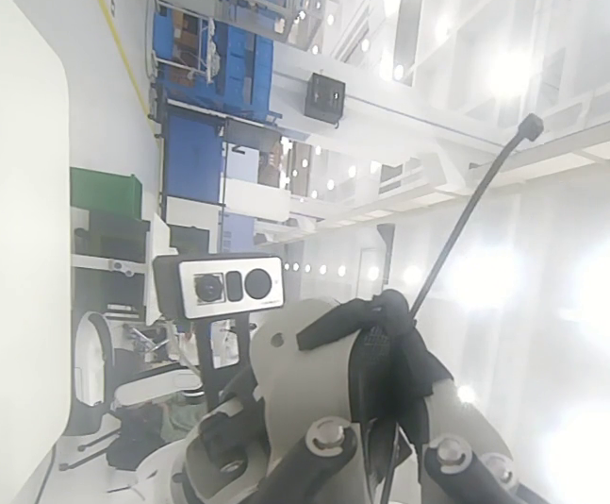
At what distance from the camera does the spot at (574, 148) appear, in metres? Digits only. 2.56
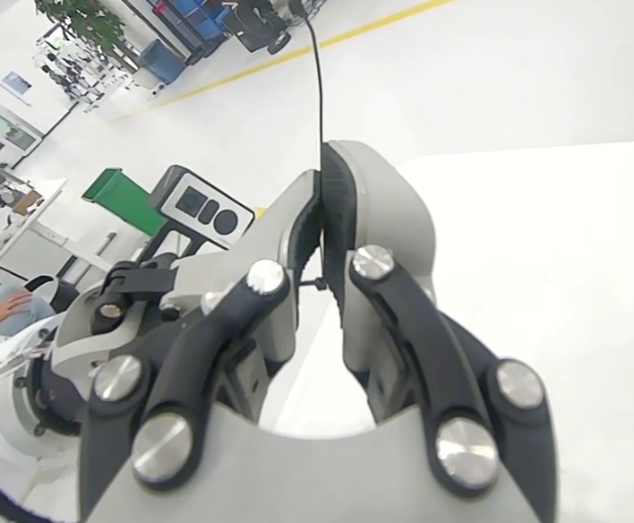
At what distance from the camera does the spot at (21, 280) appear, in metres? Digits only. 2.80
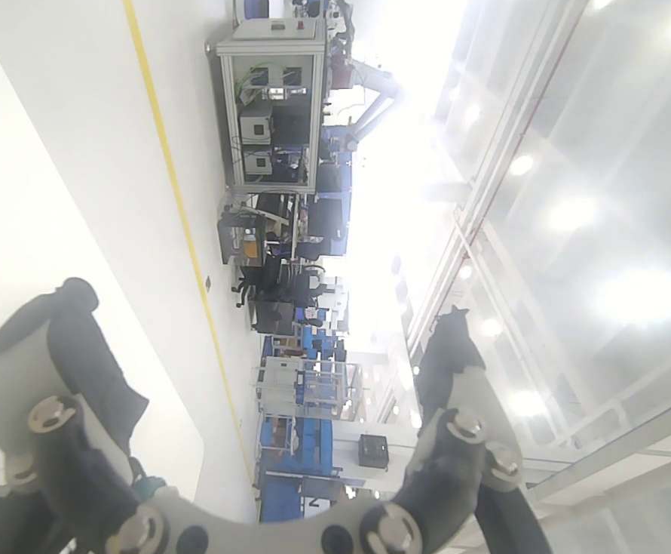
At what distance from the camera does the spot at (290, 37) appear, in metres? Digits only. 2.67
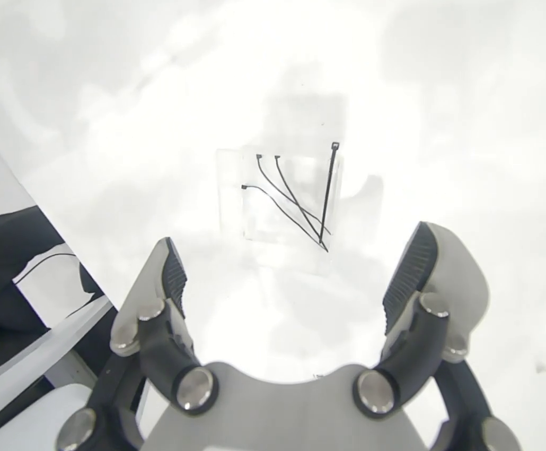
At what distance from the camera does the spot at (197, 282) appear, in metres? Digits only. 0.27
